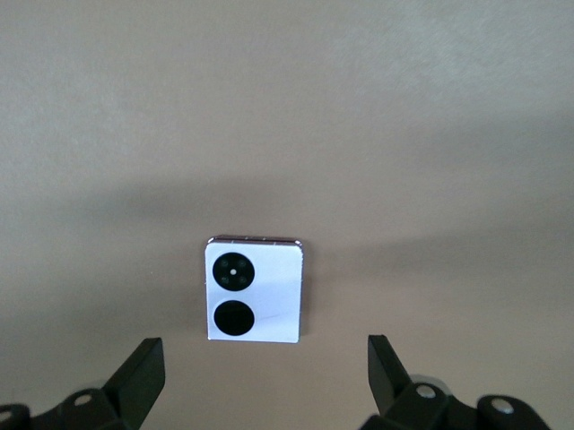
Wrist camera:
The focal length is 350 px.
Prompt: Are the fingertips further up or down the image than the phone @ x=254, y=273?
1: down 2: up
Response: 1

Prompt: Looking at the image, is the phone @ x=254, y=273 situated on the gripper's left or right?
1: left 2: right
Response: 1

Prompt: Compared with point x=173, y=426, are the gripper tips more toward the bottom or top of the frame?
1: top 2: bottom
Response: 1

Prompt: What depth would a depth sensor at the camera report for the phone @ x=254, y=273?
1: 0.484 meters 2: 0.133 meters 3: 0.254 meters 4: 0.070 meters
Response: 3

